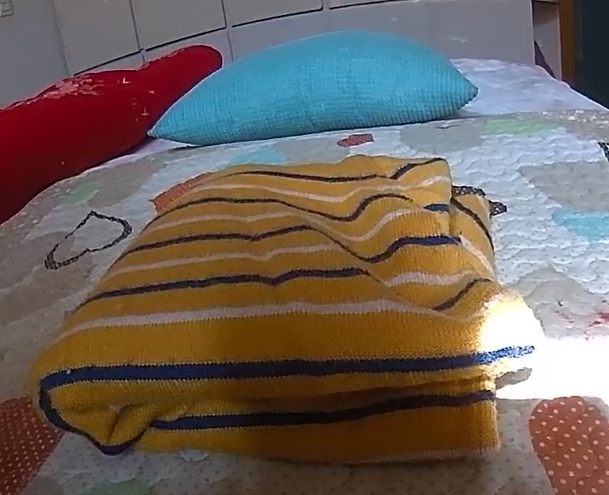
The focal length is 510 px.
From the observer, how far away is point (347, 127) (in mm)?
665

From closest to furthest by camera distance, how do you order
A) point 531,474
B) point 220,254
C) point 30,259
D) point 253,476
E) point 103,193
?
point 531,474 < point 253,476 < point 220,254 < point 30,259 < point 103,193

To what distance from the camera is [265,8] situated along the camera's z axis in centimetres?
204.4

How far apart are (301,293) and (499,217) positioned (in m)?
0.23

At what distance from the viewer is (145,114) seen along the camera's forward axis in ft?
3.23

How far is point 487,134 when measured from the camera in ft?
1.71

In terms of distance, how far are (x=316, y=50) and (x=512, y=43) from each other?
5.433ft

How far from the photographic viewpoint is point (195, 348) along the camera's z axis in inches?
6.71

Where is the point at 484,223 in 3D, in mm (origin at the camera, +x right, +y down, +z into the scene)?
(111, -18, 308)

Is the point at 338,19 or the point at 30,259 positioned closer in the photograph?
the point at 30,259

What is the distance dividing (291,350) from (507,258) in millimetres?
187

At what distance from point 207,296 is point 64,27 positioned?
257.9 cm

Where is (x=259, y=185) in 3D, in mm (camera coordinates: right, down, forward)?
(-26, -36, 293)

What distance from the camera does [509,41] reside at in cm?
194.1

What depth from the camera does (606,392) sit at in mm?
181

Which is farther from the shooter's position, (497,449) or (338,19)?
(338,19)

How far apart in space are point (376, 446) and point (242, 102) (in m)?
0.57

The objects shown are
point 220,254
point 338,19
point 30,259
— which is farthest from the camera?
point 338,19

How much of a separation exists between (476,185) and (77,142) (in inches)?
26.90

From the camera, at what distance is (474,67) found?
1.17 metres

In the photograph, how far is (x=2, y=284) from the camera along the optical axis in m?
0.47

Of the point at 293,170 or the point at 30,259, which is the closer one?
the point at 293,170

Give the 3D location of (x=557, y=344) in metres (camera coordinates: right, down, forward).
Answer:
(0.118, 0.042, 0.216)
